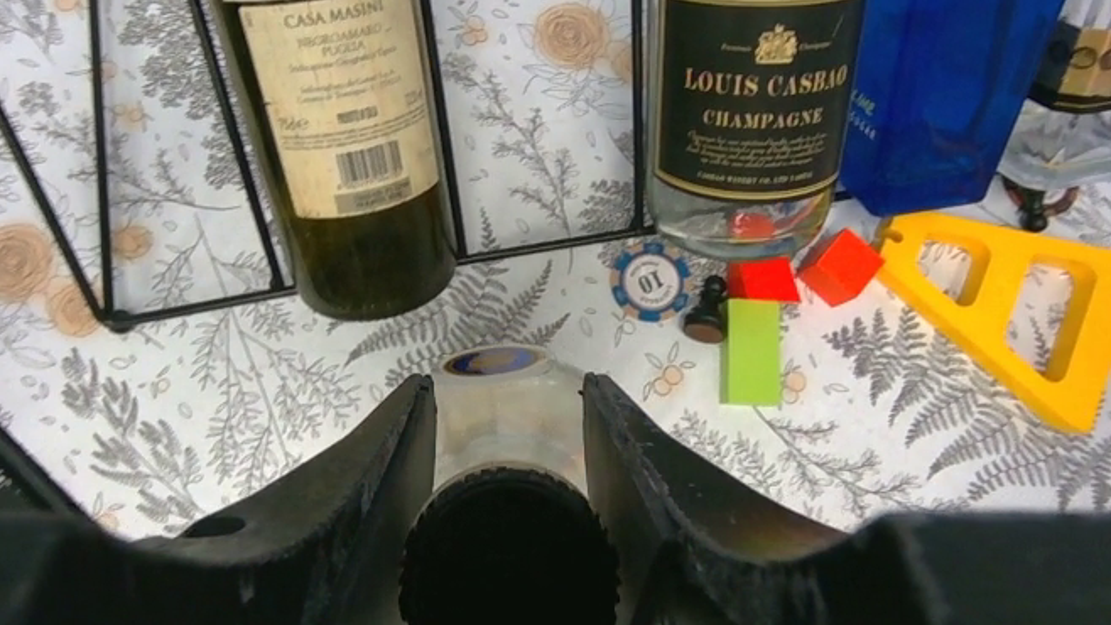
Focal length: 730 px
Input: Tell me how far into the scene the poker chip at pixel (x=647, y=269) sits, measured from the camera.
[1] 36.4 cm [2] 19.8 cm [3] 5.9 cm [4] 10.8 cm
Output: 1
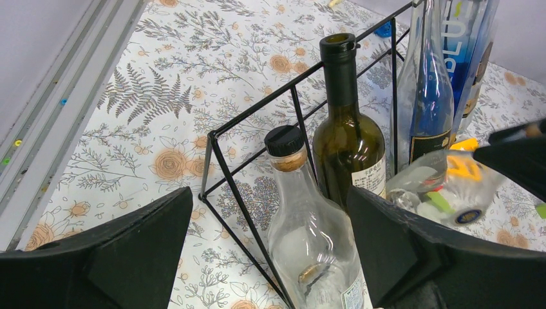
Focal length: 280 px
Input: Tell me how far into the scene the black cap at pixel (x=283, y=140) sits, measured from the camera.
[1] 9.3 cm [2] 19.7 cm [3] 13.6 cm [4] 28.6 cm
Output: 2
